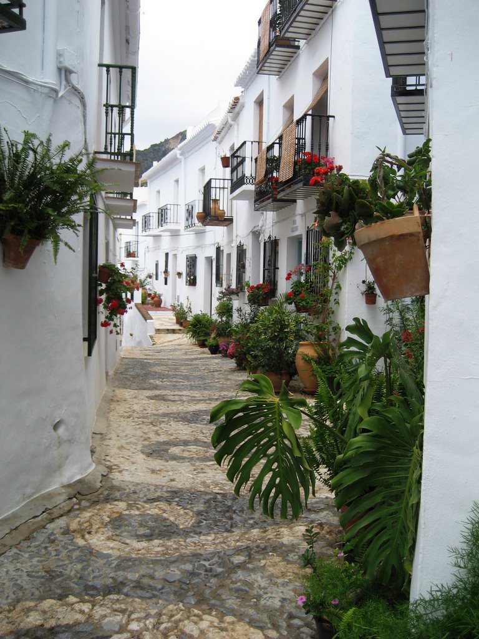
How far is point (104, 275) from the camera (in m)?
7.156
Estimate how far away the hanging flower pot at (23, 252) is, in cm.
372.5
